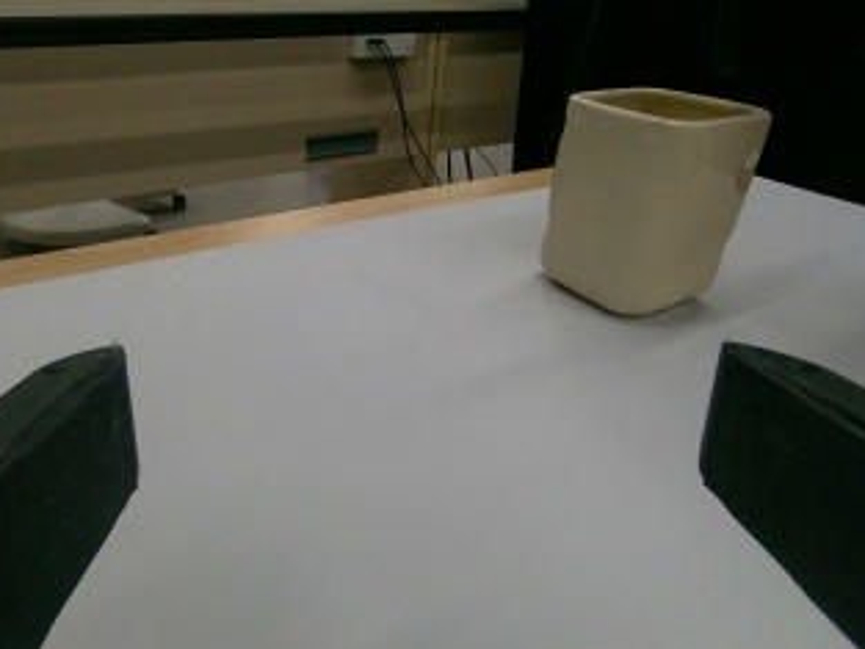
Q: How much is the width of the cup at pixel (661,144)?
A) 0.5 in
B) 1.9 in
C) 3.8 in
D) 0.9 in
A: C)
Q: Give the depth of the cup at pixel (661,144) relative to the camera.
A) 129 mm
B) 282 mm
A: B)
